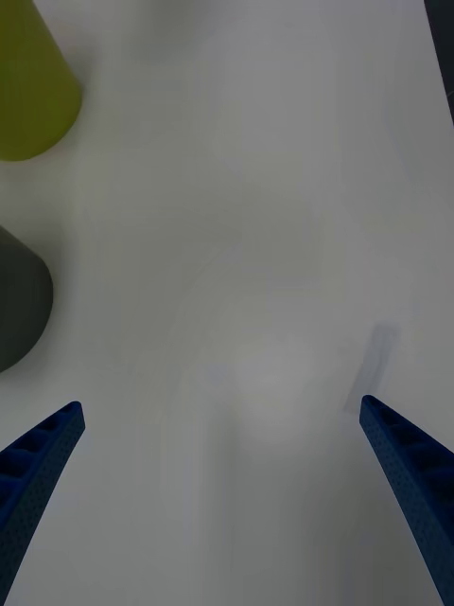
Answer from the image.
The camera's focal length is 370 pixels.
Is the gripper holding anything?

No, there is nothing between the gripper's fingers.

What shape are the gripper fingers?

Tapered, like wedges

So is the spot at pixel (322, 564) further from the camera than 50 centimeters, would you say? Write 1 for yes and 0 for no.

0

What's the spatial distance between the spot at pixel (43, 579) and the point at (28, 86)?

roughly 49.4 centimeters

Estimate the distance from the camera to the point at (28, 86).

roughly 40.9 centimeters

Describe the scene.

The camera looks onto a smooth, pale surface with soft reflections and a faint light streak at the right. A yellow-green object and a dark gray object are partly visible along the left edge. Two blue gripper fingers reach in from the lower corners.

